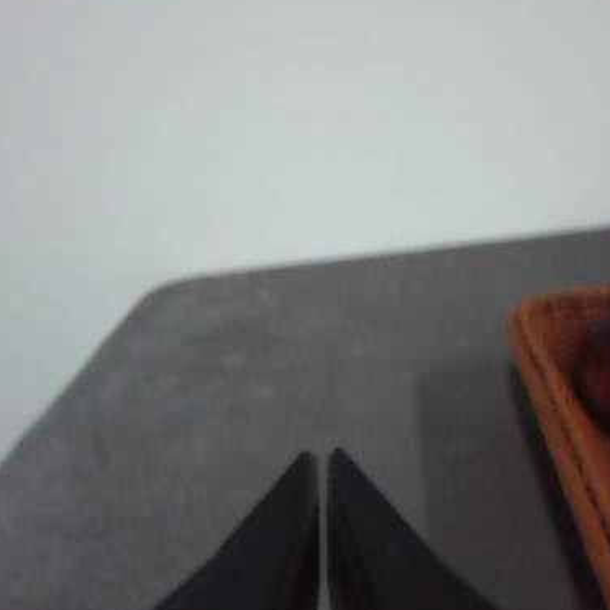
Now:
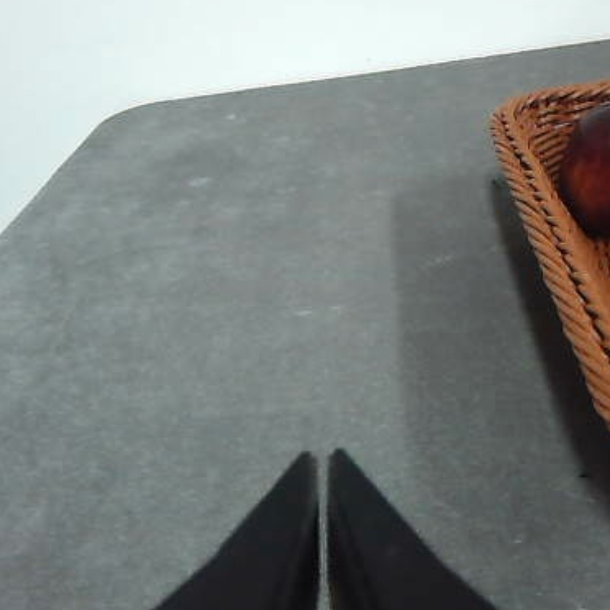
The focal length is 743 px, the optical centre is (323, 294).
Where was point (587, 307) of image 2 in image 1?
[604, 522]
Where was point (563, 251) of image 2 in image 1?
[578, 459]
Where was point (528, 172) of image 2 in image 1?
[544, 374]
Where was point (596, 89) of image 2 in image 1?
[604, 293]
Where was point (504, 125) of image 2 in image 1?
[519, 324]
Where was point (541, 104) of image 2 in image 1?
[554, 307]
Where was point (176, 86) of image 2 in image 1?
[213, 263]
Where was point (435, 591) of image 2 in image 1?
on the gripper
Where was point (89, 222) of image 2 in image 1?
[130, 398]
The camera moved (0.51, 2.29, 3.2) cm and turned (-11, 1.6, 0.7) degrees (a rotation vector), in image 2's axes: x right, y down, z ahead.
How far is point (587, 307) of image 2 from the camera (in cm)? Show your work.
In image 1: (604, 522)
Lens distortion: small
Corrected for the turn = (604, 522) rotated by (11, -1.6, -0.7) degrees = (572, 368)
Shift in y = 368 − 307 = 61 px
Pixels from centre = 368 − 294 = 74 px
Depth = (focal length × move down − pixels from centre × move ahead) / shift = (743 × 2.29 − 74 × 3.2) / 61 = (1701.47 − 236.8) / 61 = 1464.67 / 61 = 24.0 cm
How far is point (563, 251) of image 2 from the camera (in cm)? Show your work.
In image 1: (578, 459)
Lens distortion: small
Corrected for the turn = (578, 459) rotated by (11, -1.6, -0.7) degrees = (551, 310)
Shift in y = 310 − 251 = 59 px
Pixels from centre = 310 − 294 = 16 px
Depth = (focal length × move down − pixels from centre × move ahead) / shift = (743 × 2.29 − 16 × 3.2) / 59 = (1701.47 − 51.2) / 59 = 1650.27 / 59 = 28.0 cm
